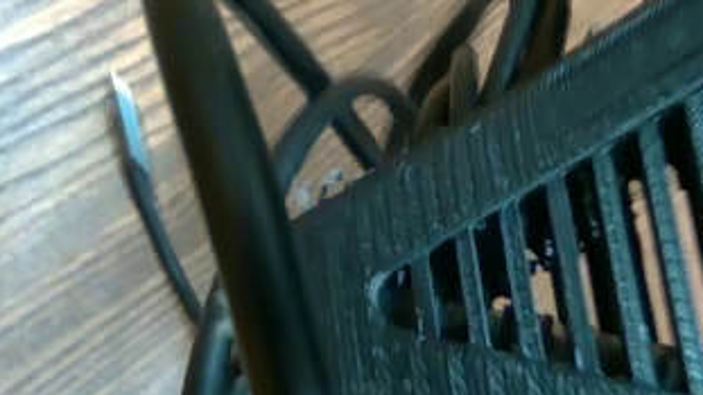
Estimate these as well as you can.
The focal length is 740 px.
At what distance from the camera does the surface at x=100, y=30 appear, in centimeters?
Roughly 24.8 cm
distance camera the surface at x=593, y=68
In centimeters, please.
Roughly 6.7 cm
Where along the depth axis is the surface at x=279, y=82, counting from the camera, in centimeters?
Roughly 28.0 cm
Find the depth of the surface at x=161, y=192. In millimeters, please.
Roughly 256 mm
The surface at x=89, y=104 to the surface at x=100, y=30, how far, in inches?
Roughly 1.0 in
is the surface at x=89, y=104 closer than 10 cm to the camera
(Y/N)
N
